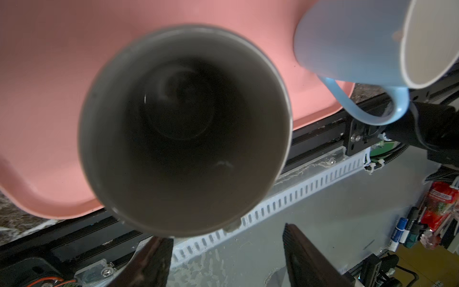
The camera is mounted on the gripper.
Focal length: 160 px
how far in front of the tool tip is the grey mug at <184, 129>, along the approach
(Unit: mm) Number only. 91
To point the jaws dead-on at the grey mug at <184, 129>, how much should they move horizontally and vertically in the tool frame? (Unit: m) 0.044 left / 0.027 up
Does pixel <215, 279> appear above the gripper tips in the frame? no
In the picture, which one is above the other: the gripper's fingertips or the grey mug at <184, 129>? the grey mug at <184, 129>
